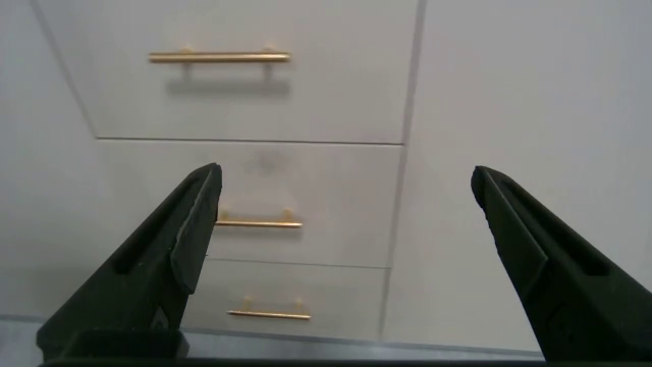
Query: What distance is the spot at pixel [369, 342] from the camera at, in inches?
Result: roughly 28.8 in
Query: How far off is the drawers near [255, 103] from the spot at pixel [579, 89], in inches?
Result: roughly 14.1 in
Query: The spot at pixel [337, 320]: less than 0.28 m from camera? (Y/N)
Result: N
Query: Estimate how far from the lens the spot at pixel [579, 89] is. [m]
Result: roughly 0.363 m
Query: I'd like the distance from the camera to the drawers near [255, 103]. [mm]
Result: roughly 387 mm
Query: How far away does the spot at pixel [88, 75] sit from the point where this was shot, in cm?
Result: roughly 37.6 cm
